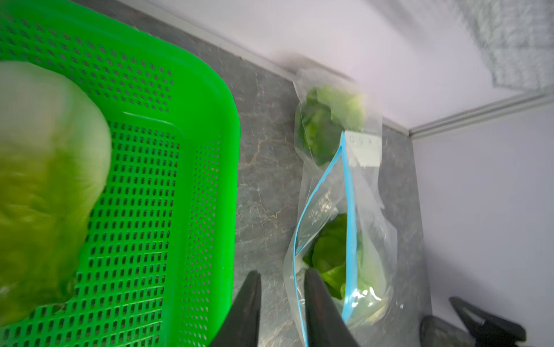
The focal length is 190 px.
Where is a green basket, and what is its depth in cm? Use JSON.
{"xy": [154, 289], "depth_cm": 22.7}
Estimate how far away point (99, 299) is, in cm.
19.7
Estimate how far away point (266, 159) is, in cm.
34.1
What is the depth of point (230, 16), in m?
0.318
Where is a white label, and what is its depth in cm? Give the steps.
Position in the image: (364, 145)
Opposite edges: (363, 133), (363, 167)
Span in pixels = 167 - 133 = 34 px
Physical span ≈ 5.6 cm
Distance = focal length * physical span / span in pixels = 190 * 5.6 / 34 = 31.3 cm
